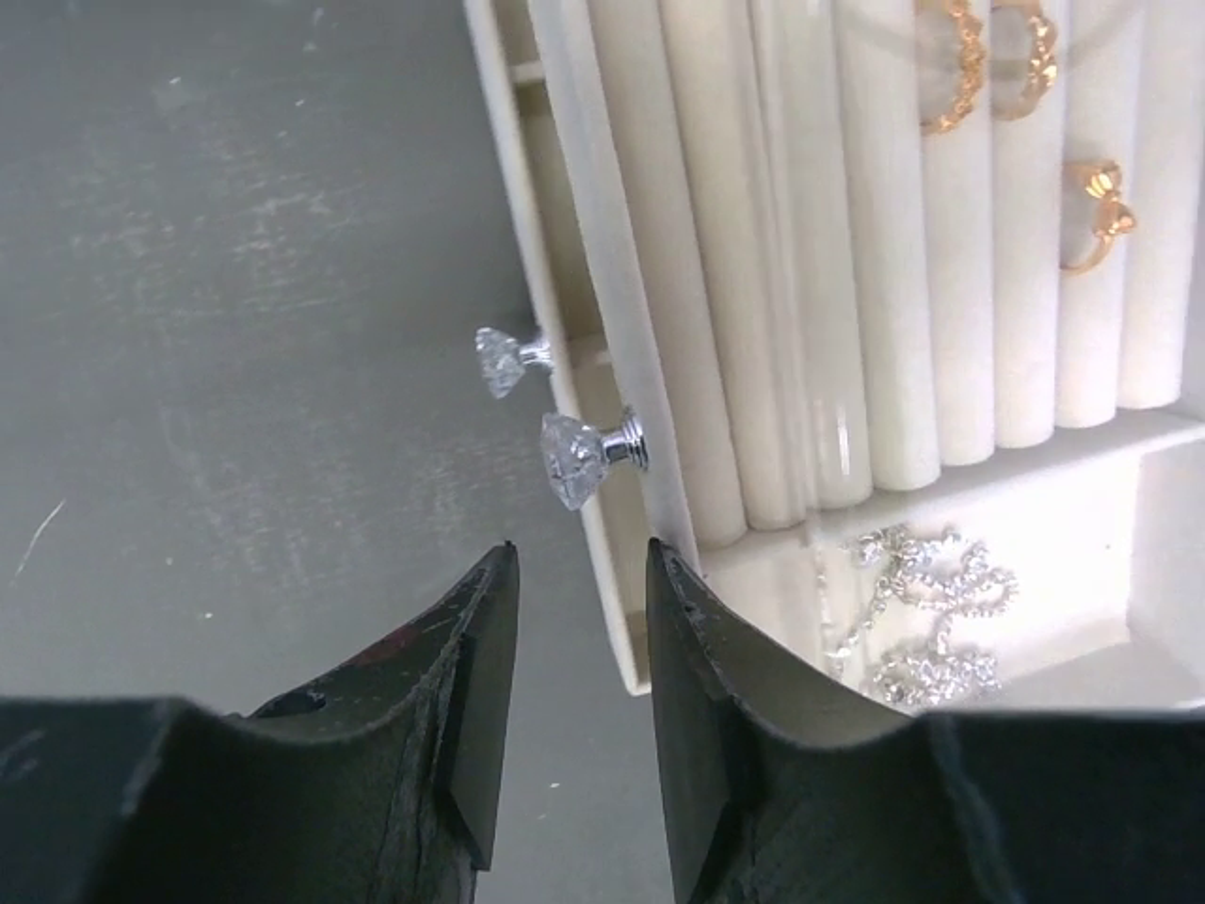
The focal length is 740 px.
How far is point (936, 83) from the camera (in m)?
0.211
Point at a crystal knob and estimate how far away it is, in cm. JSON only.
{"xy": [503, 356], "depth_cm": 21.7}
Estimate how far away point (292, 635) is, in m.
0.238
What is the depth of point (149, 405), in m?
0.204
